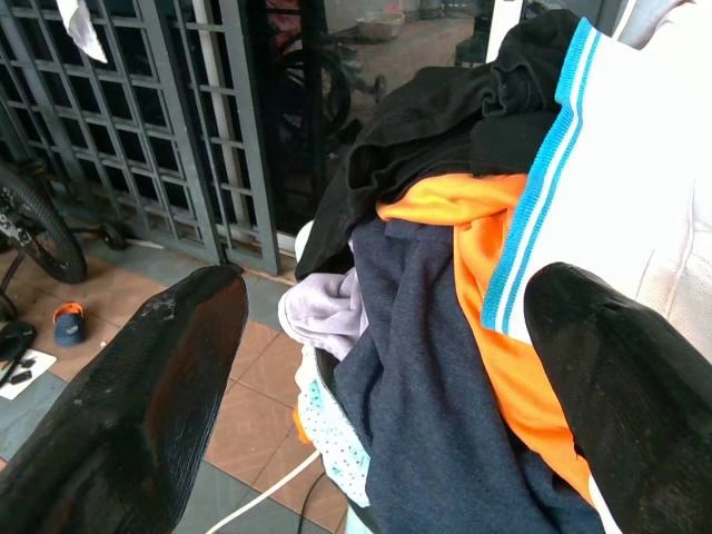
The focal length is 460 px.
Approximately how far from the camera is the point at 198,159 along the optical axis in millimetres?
1070

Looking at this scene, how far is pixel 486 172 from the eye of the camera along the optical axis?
0.713 ft

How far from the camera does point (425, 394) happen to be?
21.2 centimetres

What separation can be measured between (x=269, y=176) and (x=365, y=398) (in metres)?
0.98

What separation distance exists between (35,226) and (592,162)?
1280 mm

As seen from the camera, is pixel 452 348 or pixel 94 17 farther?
pixel 94 17

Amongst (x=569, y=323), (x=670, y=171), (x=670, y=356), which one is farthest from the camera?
(x=670, y=171)

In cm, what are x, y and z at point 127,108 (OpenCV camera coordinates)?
(-57.8, -38.9, 109.2)

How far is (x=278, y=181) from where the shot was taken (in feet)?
3.77

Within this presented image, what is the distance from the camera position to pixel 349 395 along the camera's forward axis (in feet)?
0.80

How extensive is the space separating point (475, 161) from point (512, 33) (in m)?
0.08

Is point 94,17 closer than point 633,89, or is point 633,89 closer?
point 633,89

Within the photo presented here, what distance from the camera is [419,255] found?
0.780ft

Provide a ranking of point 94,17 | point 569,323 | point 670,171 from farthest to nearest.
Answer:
point 94,17 → point 670,171 → point 569,323

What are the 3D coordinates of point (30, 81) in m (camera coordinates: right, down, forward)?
(-0.844, -0.470, 1.128)

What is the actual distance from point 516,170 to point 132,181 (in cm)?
121.1

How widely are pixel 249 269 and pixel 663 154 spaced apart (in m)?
1.10

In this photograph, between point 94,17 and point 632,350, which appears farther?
point 94,17

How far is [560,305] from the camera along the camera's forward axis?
0.294 feet

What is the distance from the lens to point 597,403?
7.6 centimetres

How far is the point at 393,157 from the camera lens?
0.869 feet

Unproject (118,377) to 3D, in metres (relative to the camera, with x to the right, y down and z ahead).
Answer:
(-0.034, 0.015, 0.062)

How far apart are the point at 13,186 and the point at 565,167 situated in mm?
1226
